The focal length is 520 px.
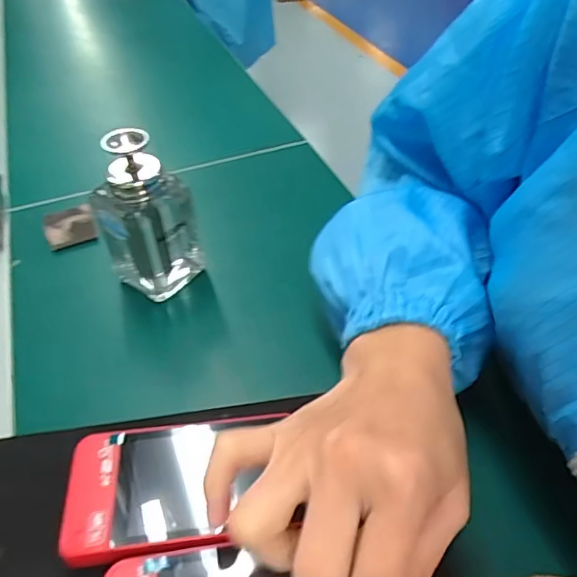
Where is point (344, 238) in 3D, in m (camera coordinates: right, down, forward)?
(0.035, -0.031, 0.320)

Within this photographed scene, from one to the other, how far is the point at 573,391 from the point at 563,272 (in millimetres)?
48

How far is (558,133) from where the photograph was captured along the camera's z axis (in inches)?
9.31

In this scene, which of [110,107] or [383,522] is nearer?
[383,522]

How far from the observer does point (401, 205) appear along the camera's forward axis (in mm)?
301

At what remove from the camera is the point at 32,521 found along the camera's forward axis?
0.26m

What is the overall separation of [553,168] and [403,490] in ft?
0.47

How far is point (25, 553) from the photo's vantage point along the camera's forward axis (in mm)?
253

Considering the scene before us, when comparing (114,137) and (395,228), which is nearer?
(395,228)

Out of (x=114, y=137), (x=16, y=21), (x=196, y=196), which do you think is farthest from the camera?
(x=16, y=21)

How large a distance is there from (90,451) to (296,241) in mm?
235

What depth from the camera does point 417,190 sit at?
0.32 meters

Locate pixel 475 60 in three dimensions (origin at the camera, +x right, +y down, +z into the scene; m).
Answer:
(0.099, -0.121, 0.273)

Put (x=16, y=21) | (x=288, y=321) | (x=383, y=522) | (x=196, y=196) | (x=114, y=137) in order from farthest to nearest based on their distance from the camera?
(x=16, y=21), (x=196, y=196), (x=288, y=321), (x=114, y=137), (x=383, y=522)

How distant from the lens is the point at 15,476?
0.930ft

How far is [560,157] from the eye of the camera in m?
0.21

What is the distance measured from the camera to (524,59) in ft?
0.80

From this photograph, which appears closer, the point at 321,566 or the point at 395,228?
the point at 321,566

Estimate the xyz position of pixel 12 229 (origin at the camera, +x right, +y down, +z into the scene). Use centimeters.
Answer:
(-23.3, -4.9, 43.4)

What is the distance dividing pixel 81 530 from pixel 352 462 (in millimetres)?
138

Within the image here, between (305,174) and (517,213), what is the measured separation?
29.4cm

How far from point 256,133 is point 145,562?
3.017 feet

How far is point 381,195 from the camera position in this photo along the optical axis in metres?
0.32
